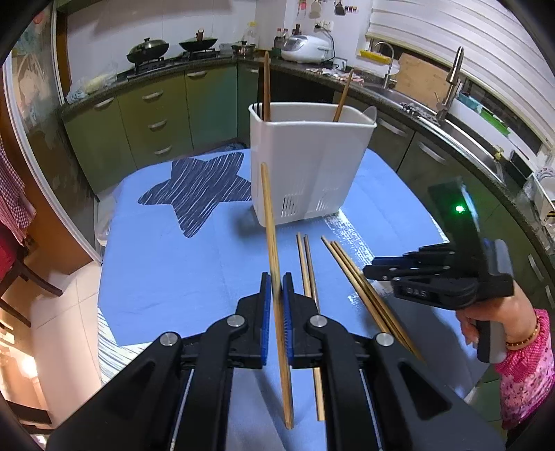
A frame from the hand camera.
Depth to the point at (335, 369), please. 5.4 centimeters.
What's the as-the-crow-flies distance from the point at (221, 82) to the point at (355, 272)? 156.0 centimeters.
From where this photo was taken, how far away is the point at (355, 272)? 26.5 centimeters.
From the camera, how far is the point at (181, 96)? 114.9 centimeters.
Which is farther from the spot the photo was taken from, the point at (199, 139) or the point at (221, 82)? The point at (199, 139).
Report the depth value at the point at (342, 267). 27.0 centimeters.
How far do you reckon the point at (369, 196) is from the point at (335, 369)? 36.8 centimeters.
